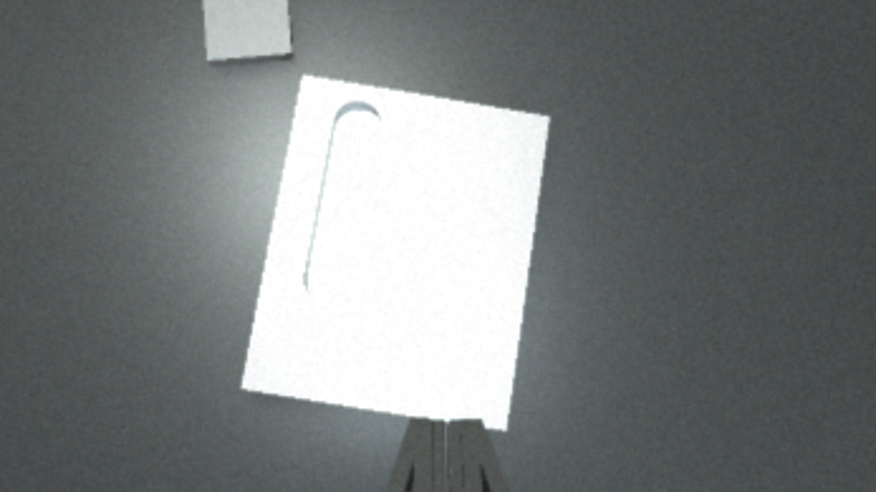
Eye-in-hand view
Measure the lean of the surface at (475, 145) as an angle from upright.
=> ~90°
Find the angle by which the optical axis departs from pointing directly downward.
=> ~10°
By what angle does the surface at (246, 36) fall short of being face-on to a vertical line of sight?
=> ~0°
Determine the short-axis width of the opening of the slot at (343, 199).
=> ~19 mm
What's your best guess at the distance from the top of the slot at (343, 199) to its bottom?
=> ~11 mm
